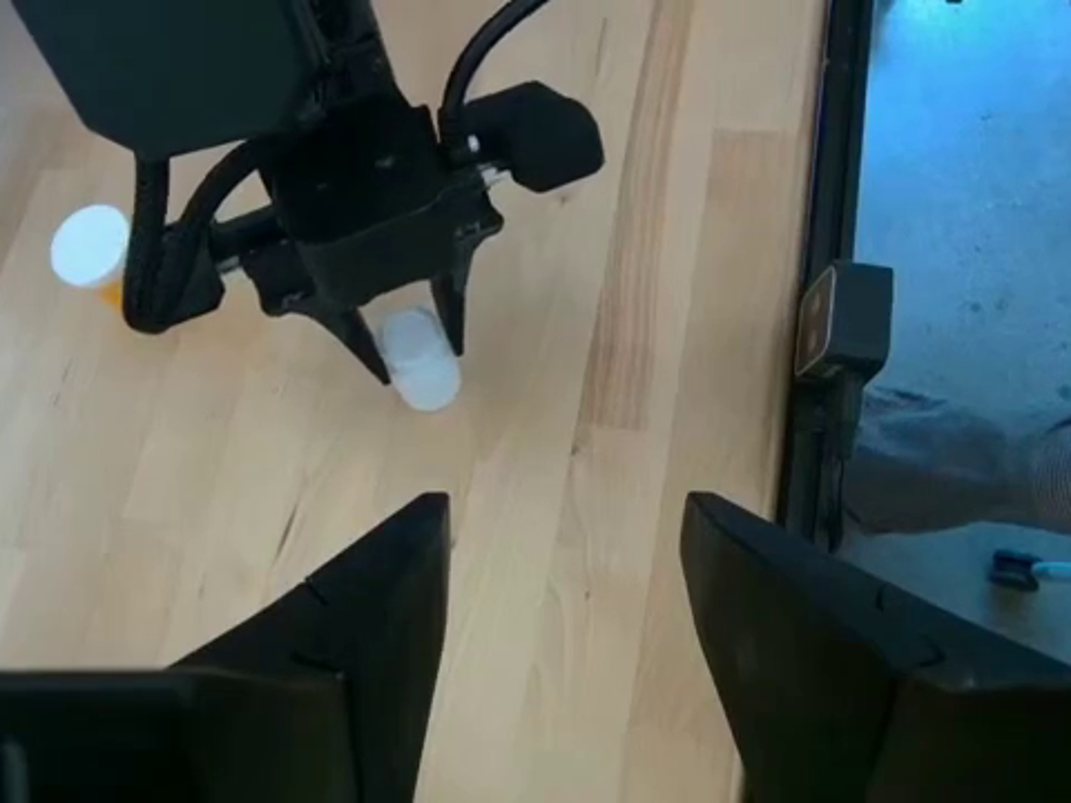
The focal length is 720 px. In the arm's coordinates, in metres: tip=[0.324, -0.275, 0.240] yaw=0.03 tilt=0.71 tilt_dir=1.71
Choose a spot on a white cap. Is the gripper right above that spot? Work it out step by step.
White cap: at (92, 237)
Spot straight below the gripper: (575, 632)
Error right in the picture ≈ -0.239 m
Error up in the picture ≈ 0.192 m
Picture right, in the arm's axes = (cos(yaw), sin(yaw)) = (cos(0.03), sin(0.03)) = (1.000, 0.030)
Picture up, in the arm's axes = (-sin(yaw), cos(yaw)) = (-0.030, 1.000)
Move = error right · picture right + error up · picture up = -0.239 · (1.000, 0.030) + 0.192 · (-0.030, 1.000) = (-0.245, 0.185) m
New position = tip + move = (0.324, -0.275) + (-0.245, 0.185) = (0.079, -0.090) m
Length of the move = √((-0.245)² + 0.185²) = 0.307 m
Lined up (within 0.02 m)? 0.307 ≥ 0.02, so no
